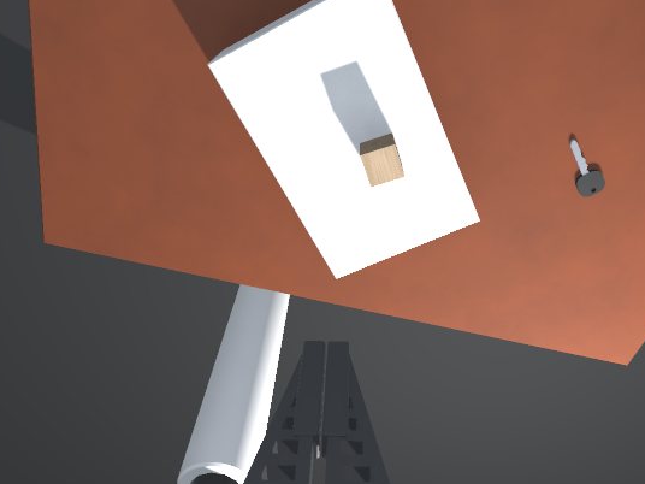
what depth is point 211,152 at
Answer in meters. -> About 0.419 meters.
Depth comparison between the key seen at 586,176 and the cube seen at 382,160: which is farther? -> The key.
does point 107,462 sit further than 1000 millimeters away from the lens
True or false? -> True.
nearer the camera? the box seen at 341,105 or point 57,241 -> The box seen at 341,105.
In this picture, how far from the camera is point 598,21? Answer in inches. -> About 14.1 inches.
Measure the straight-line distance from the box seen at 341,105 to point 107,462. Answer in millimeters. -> About 1668 millimeters.
